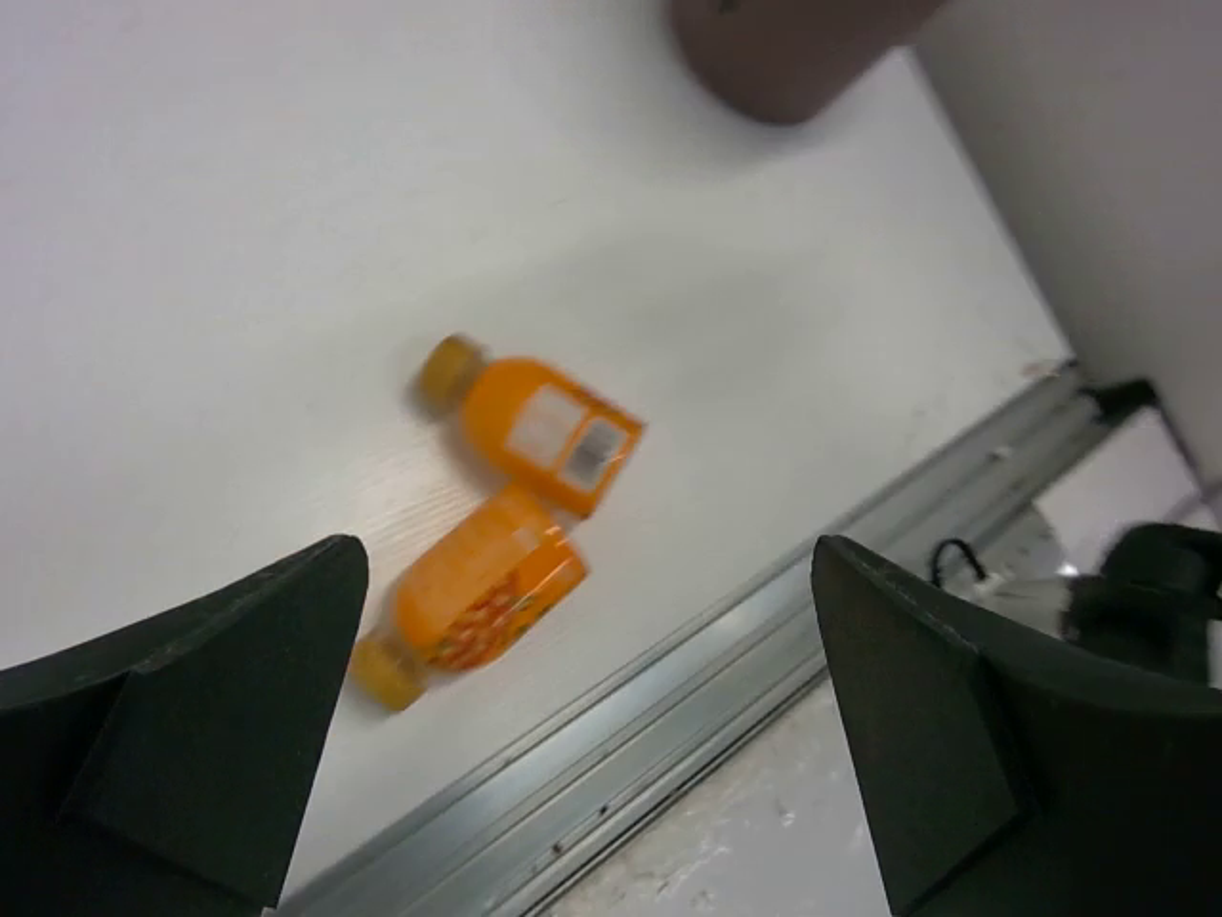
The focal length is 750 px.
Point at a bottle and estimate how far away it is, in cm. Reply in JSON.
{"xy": [562, 440], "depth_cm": 36.8}
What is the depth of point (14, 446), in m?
0.331
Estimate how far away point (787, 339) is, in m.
0.524
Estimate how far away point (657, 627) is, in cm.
43.9
